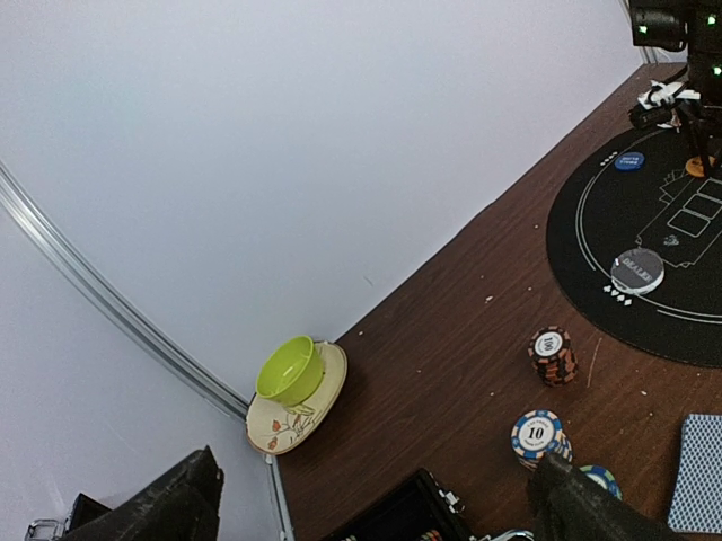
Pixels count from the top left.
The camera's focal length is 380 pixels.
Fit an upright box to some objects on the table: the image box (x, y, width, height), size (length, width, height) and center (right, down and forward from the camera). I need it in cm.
poker chip stack: [528, 326, 51, 61], [3.9, 3.8, 4.1], [17.9, 8.1, 31.3] cm

